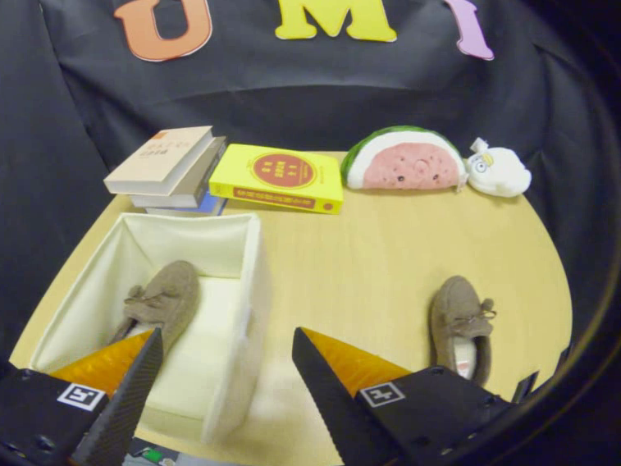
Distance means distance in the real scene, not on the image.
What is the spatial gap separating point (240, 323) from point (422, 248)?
38.5 centimetres

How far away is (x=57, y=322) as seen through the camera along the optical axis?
6.47 inches

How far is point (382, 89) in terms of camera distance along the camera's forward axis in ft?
2.278

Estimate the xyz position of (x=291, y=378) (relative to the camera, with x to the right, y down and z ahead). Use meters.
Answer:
(-0.008, 0.212, 0.288)

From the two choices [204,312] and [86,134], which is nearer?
[204,312]

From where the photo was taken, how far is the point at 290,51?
23.43 inches

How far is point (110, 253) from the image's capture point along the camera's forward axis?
25.8 centimetres

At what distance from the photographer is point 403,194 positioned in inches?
23.81

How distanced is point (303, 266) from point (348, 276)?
0.076 metres

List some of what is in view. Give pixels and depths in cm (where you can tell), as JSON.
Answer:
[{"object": "watermelon-slice plush", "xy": [402, 159], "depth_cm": 53.1}, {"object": "yellow book", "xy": [278, 177], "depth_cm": 51.3}, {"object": "small white plush", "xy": [496, 171]}, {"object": "cream fabric storage box", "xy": [250, 302], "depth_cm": 22.4}, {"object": "table", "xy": [367, 261], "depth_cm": 44.3}]

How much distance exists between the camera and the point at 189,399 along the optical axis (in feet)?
0.792

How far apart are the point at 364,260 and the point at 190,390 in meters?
0.346

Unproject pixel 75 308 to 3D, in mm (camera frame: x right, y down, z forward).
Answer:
(-247, 106, 194)

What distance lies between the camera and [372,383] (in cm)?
9.1

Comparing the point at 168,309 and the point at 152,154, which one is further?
the point at 152,154

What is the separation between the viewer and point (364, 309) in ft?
1.221

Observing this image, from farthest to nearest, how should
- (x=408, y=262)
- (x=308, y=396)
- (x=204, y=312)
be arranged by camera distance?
1. (x=408, y=262)
2. (x=204, y=312)
3. (x=308, y=396)

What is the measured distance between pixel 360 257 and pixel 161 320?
1.071 ft
